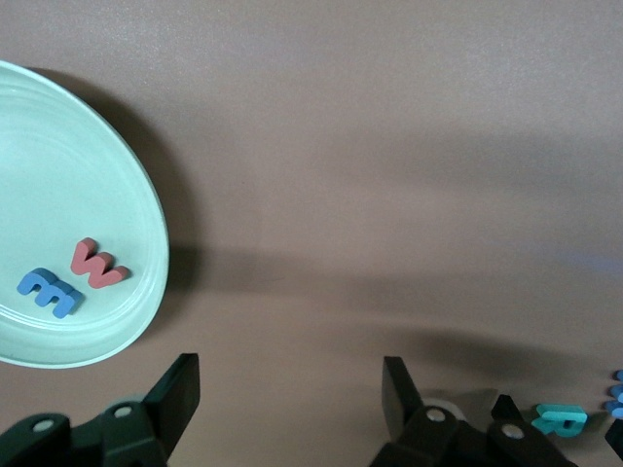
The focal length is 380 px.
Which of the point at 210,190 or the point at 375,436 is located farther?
the point at 375,436

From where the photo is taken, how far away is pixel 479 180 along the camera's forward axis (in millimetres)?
233

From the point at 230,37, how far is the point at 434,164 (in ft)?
0.460

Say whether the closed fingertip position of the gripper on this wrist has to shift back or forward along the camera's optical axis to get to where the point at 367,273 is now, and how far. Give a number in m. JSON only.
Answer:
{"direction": "forward", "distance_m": 0.094}

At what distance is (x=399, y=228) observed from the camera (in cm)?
24.6

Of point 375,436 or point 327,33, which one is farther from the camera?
point 375,436

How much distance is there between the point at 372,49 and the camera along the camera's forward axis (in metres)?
0.210

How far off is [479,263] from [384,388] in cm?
13.9

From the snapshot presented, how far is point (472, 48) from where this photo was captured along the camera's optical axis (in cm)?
20.8

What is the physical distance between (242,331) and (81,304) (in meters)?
0.117

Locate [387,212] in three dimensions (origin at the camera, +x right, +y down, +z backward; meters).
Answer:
(0.047, -0.016, -0.242)

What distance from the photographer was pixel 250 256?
0.257 m

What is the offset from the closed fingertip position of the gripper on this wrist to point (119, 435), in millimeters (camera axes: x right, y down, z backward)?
(-41, -11, 67)

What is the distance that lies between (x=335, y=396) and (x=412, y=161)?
18.9cm

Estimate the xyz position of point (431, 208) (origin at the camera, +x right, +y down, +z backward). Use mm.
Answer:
(75, -18, -240)

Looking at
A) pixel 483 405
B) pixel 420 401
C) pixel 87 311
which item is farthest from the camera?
pixel 483 405

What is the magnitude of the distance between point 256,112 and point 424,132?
0.101m

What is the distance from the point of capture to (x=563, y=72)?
0.210m

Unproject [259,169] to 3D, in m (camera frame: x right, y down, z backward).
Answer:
(-0.034, -0.042, -0.236)

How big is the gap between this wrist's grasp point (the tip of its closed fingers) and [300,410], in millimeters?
159

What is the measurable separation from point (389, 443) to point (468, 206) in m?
0.182

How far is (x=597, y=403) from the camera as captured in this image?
29.0cm

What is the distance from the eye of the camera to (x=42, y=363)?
26.2 cm

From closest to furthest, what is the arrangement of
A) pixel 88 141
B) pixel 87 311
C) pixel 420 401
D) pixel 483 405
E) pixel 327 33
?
pixel 420 401
pixel 327 33
pixel 88 141
pixel 87 311
pixel 483 405

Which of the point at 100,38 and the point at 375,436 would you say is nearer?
the point at 100,38

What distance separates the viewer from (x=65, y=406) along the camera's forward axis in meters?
0.313

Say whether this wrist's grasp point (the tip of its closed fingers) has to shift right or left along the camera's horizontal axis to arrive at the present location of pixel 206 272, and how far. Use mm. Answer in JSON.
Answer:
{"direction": "left", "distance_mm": 65}
